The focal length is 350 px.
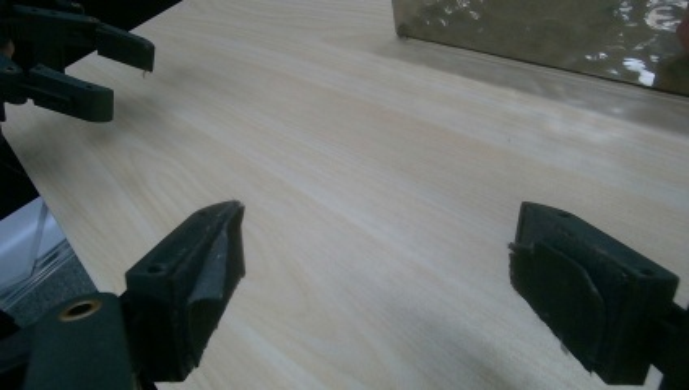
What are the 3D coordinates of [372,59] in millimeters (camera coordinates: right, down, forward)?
(23, -104, 268)

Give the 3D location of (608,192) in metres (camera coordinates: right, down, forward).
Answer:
(0.117, -0.002, 0.155)

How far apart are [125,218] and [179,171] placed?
44 mm

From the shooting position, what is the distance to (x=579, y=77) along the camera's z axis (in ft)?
0.671

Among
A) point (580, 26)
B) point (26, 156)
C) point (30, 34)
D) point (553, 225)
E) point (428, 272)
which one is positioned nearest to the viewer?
point (553, 225)

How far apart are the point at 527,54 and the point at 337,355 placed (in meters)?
0.203

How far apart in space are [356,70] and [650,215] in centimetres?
19.5

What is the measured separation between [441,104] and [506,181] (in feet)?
0.230

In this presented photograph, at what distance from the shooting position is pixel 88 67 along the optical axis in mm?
385

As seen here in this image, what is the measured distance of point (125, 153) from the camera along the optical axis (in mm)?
265

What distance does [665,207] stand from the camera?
14.5cm

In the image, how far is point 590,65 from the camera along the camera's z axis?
7.65 inches

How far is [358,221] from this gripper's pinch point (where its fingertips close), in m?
0.064

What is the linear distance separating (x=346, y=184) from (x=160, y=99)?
0.691 feet

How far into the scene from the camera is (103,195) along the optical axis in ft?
0.781

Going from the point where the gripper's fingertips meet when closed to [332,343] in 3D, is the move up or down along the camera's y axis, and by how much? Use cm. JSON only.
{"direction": "down", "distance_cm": 5.1}

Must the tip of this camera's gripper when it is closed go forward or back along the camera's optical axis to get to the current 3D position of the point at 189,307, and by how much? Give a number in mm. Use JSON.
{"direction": "back", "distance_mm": 45}

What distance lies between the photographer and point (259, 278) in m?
0.168

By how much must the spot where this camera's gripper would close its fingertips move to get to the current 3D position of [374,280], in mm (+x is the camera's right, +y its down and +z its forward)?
(5, 28, 41)

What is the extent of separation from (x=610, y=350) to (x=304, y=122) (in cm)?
20.4

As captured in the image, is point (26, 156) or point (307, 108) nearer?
point (307, 108)

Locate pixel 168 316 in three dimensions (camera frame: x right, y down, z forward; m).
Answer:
(-0.032, 0.022, 0.064)

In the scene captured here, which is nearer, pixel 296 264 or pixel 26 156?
pixel 296 264

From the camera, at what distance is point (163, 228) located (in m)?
0.204

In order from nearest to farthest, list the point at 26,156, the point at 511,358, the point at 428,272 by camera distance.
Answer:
the point at 511,358
the point at 428,272
the point at 26,156

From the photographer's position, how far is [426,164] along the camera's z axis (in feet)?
0.621
